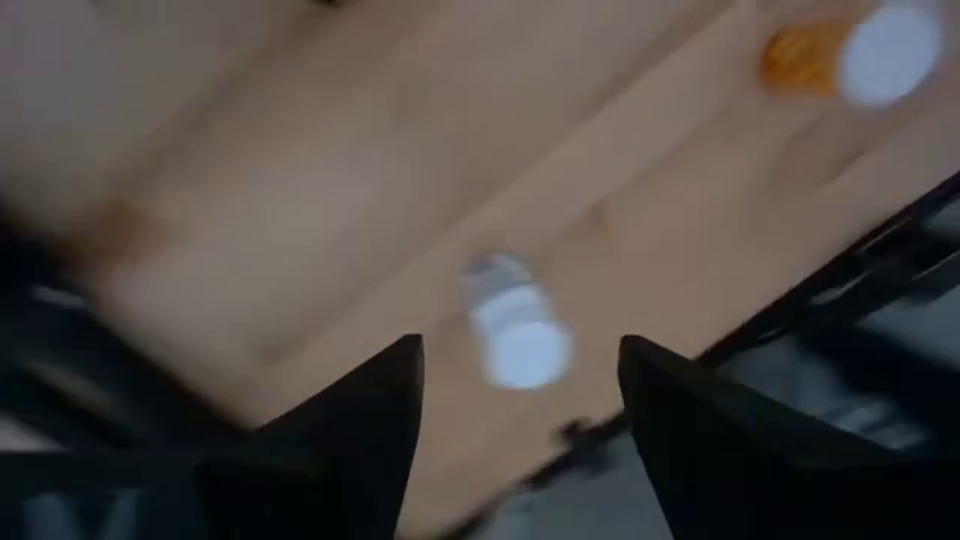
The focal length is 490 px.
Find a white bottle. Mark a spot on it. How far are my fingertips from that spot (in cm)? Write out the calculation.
Where the fingertips would meet: at (528, 359), depth ~ 11.0 cm
White bottle: at (512, 321), depth ~ 24.1 cm
Ahead = object depth - fingertip depth = 24.1 - 11.0 = 13.1 cm
Right of the fingertips ~ 0.4 cm
Down from the fingertips ~ 0.4 cm
Distance = sqrt(ahead**2 + right**2 + down**2) = sqrt(13.1**2 + 0.4**2 + 0.4**2) = 13.1 cm
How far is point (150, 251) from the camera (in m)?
0.28
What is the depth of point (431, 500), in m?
0.39
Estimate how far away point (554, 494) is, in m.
0.41
